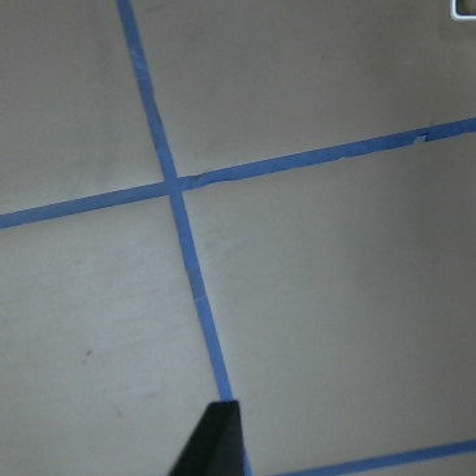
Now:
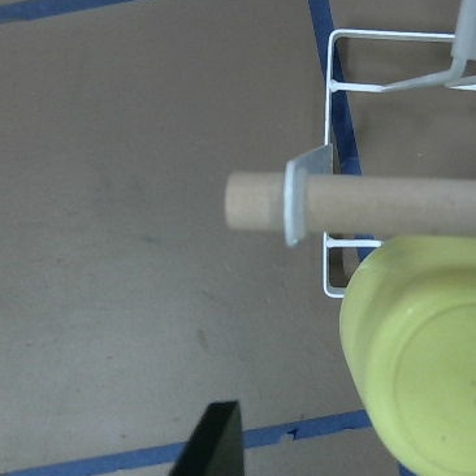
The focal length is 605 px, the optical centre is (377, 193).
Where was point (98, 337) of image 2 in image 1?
[276, 61]
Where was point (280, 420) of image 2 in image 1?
[413, 126]
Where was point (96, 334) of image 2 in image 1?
[275, 59]
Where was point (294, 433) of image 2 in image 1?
[425, 136]
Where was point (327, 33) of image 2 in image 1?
out of view
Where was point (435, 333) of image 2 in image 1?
out of view
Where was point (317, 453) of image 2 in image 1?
[443, 151]
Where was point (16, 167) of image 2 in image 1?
out of view
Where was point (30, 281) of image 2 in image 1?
[224, 17]
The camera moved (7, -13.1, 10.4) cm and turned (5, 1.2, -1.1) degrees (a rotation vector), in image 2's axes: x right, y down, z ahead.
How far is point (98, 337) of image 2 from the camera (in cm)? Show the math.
In image 1: (276, 61)
Lens distortion: small
Corrected for the turn = (276, 61) rotated by (-5, -1.2, 1.1) degrees = (267, 113)
Shift in y = 113 − 337 = -224 px
Pixels from centre = 113 − 193 = -80 px
Depth = (focal length × move down − pixels from centre × move ahead) ÷ shift = (605 × (-13.1) − (-80) × 10.4) ÷ (-224) = (-7925.5 − (-832)) ÷ (-224) = -7093.5 ÷ (-224) = 31.7 cm
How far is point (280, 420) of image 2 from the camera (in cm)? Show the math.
In image 1: (413, 126)
Lens distortion: small
Corrected for the turn = (413, 126) rotated by (-5, -1.2, 1.1) degrees = (401, 180)
Shift in y = 180 − 420 = -240 px
Pixels from centre = 180 − 193 = -13 px
Depth = (focal length × move down − pixels from centre × move ahead) ÷ shift = (605 × (-13.1) − (-13) × 10.4) ÷ (-240) = (-7925.5 − (-135.2)) ÷ (-240) = -7790.3 ÷ (-240) = 32.5 cm
